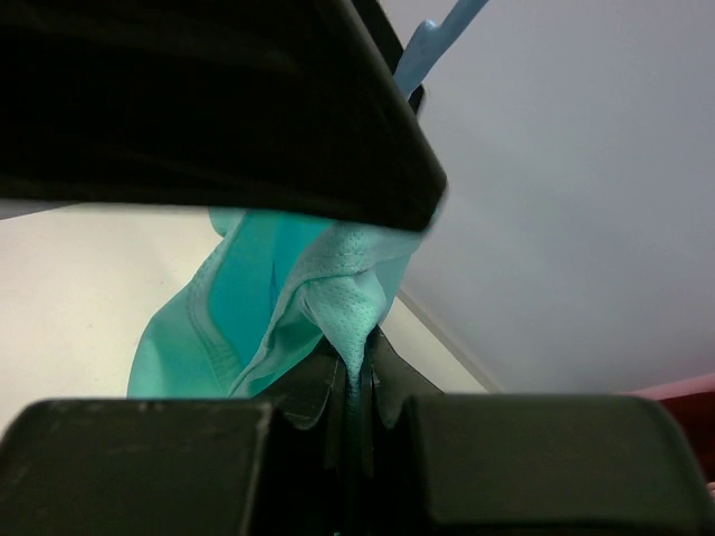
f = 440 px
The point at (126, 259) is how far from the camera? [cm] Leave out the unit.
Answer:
61.6
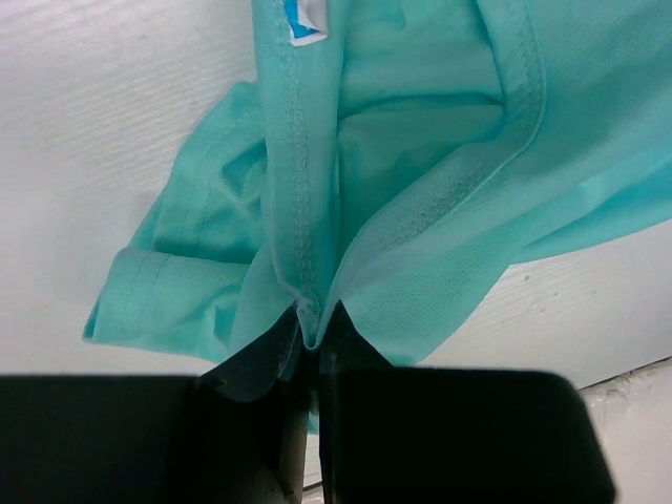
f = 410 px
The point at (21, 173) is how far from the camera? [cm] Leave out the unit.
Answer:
15.2
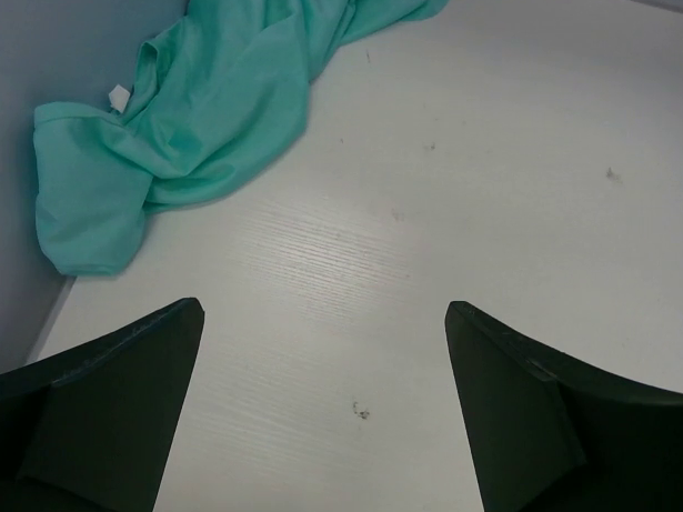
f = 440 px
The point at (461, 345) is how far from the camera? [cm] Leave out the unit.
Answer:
13.0
